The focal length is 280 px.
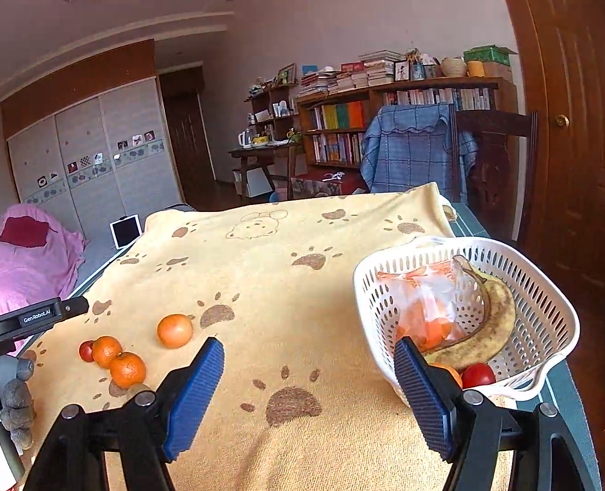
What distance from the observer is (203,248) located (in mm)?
488

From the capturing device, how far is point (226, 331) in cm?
29.4

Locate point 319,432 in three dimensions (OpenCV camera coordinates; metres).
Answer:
(0.012, 0.137, 0.175)

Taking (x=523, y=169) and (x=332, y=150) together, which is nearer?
(x=523, y=169)

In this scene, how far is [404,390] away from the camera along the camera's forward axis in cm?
9.0

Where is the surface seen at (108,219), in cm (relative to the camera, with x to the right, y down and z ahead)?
(-262.9, -40.9, 319.2)

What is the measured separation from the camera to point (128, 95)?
9.456 feet

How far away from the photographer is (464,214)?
0.481 metres

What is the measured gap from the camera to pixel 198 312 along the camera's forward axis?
1.084ft

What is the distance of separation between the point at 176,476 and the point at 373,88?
179.4cm

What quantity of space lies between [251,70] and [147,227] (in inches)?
128.26

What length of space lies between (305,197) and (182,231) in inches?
55.96

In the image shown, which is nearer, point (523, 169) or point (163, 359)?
point (163, 359)

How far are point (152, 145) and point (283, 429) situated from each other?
4013mm

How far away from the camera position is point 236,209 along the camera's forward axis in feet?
2.039

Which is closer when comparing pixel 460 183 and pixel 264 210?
pixel 264 210

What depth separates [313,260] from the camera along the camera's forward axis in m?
0.383

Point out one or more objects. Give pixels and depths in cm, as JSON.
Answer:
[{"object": "red tomato", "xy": [477, 374], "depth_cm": 16.3}, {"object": "white basket", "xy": [535, 299], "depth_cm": 17.8}, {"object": "spotted banana", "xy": [493, 321], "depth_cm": 19.1}]
